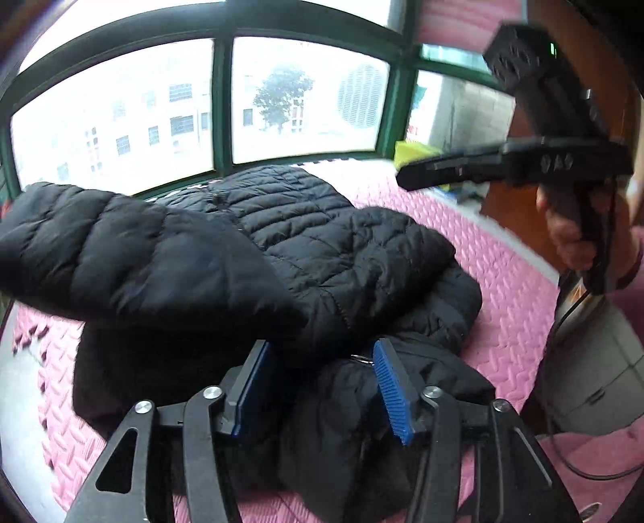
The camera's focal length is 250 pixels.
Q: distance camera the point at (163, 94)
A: 409 mm
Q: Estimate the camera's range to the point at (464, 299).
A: 282 mm
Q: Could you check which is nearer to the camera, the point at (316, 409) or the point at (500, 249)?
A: the point at (316, 409)
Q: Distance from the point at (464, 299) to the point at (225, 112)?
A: 692 mm
